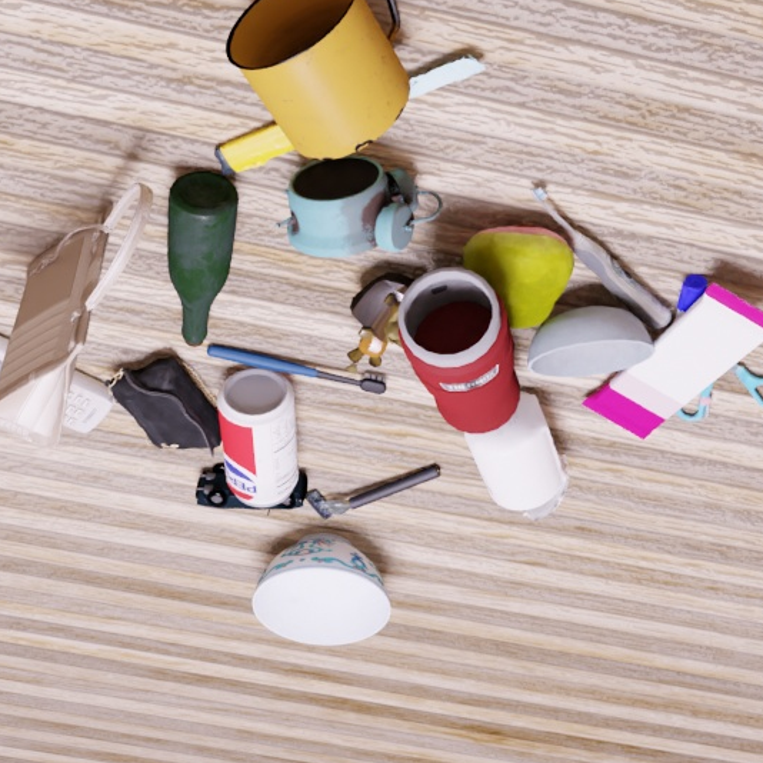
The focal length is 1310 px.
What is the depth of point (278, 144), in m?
0.977
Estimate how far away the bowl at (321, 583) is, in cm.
138.8
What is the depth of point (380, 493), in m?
1.306
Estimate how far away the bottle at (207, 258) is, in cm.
108.8
